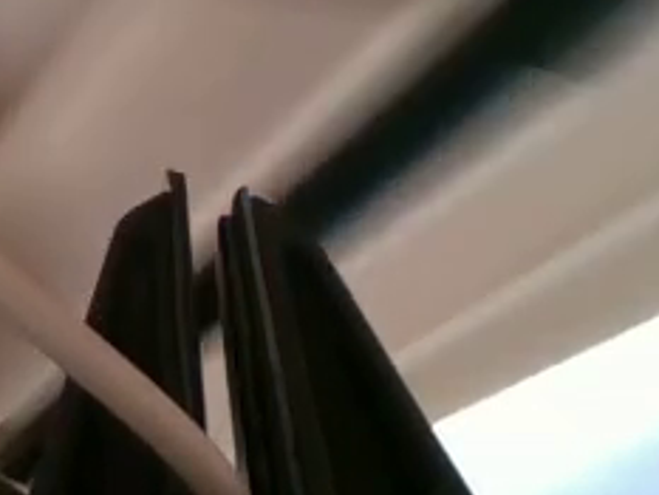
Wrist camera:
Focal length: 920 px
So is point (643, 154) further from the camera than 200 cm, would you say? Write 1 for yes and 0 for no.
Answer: 0
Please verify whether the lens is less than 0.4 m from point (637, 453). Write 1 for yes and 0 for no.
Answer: 0
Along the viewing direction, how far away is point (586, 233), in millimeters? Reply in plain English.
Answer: From the viewpoint of this photo, point (586, 233) is 787 mm away.
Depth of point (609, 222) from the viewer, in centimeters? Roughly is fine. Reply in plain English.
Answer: From the lens, point (609, 222) is about 78 cm away.
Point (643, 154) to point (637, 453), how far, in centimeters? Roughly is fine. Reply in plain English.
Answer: The segment joining point (643, 154) and point (637, 453) has a length of 42 cm.
